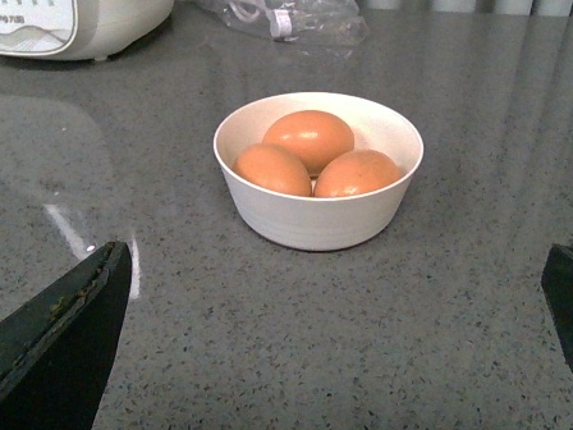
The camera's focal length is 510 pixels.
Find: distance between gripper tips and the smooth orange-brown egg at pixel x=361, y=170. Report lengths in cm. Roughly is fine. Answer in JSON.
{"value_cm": 17}

